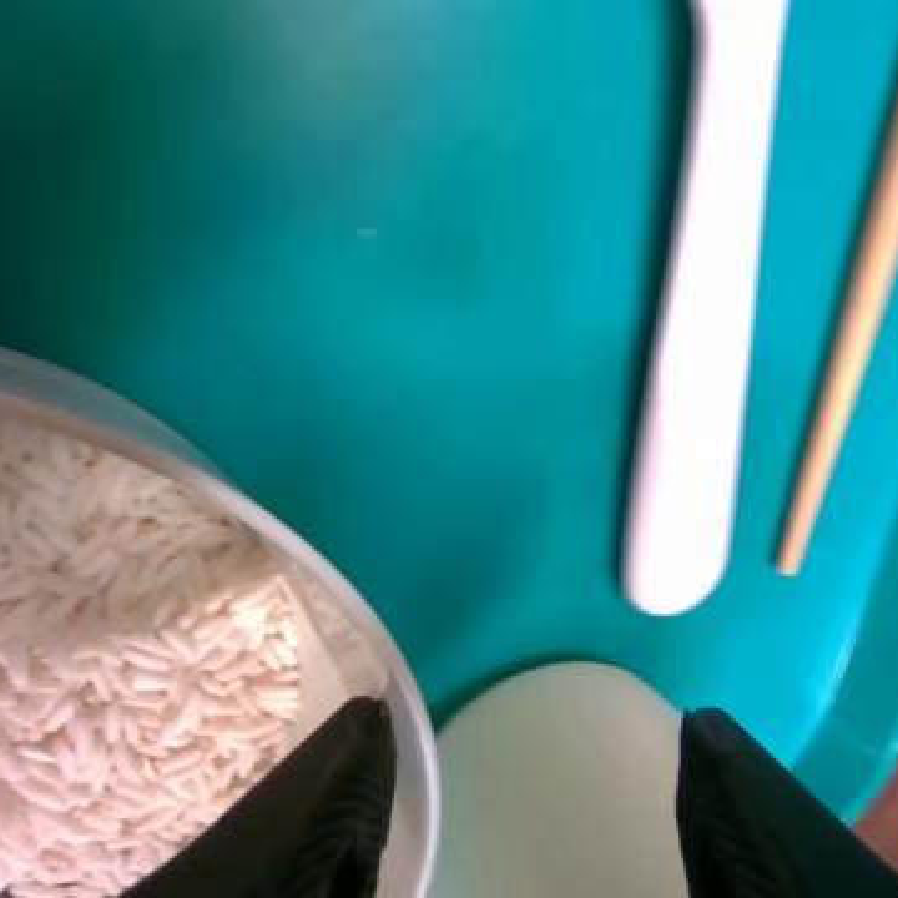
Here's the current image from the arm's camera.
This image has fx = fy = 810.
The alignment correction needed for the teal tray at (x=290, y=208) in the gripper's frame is 1 in to the left and 2 in up.
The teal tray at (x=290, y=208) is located 3 in from the end effector's fingertips.
